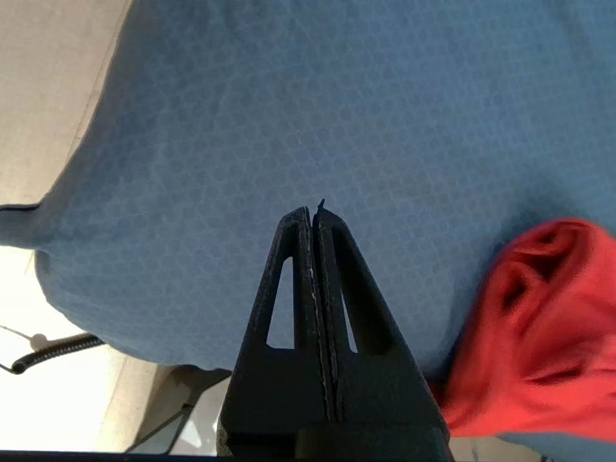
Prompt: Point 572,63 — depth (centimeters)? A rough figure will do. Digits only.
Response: 25

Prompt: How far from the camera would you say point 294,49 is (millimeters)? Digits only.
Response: 189

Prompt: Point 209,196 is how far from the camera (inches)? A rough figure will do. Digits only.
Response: 8

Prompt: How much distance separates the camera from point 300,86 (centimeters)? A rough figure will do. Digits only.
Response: 19

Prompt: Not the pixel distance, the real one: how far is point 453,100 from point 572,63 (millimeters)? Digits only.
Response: 88

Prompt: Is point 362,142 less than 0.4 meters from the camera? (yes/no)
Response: Yes.

